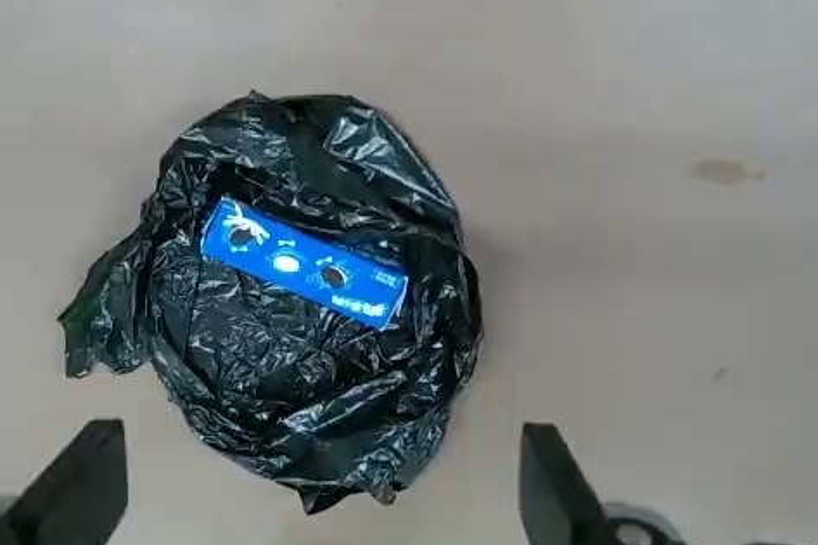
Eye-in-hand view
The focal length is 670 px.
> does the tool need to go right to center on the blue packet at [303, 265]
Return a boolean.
false
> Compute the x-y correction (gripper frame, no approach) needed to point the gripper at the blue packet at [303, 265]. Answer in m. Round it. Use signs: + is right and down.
-0.05, 0.05
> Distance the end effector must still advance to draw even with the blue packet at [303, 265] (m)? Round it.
0.42
